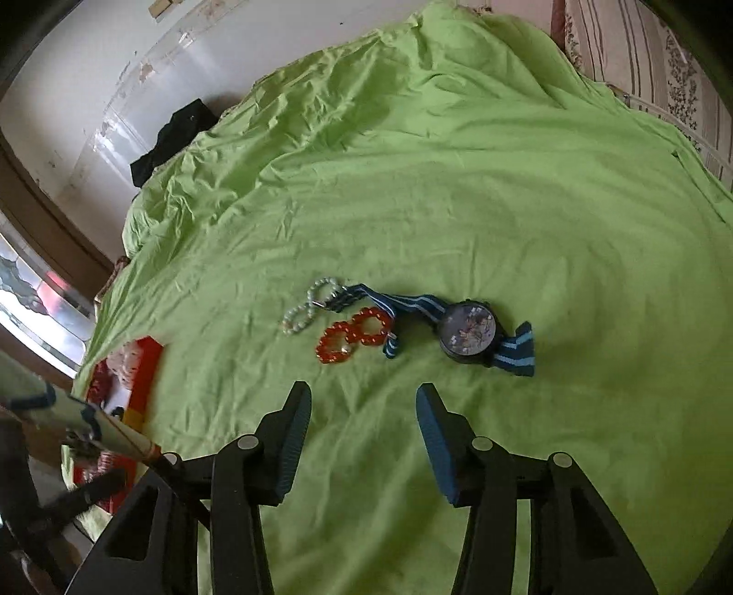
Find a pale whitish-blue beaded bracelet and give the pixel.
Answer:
[309,306]

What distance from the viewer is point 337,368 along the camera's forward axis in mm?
197

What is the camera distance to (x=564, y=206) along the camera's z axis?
6.89 inches

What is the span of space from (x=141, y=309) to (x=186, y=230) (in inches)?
7.76

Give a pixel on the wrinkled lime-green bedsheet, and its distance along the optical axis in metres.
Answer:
[458, 205], 0.229 metres

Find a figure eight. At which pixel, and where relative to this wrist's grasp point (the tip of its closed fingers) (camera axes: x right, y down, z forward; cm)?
(355, 336), offset (-0.6, -2.1, 7.6)

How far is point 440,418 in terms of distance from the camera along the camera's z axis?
3.50 inches

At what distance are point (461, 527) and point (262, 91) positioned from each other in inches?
24.13

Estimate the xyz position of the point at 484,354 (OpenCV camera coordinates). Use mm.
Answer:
(71, 22, 151)

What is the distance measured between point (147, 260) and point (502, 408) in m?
0.70

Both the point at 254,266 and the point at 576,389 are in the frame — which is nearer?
the point at 576,389

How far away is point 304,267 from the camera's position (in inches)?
10.92

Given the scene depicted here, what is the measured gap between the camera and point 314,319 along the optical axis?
0.23 metres

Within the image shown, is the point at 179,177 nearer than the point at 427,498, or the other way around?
the point at 427,498

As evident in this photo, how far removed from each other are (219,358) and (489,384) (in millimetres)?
243

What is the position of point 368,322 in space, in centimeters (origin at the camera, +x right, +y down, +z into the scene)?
(0.5, 0.5, 20.7)

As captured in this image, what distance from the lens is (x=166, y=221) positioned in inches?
19.80

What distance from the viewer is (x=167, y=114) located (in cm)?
53.6

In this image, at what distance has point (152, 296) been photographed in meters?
0.46

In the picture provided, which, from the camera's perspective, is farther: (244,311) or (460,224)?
(244,311)
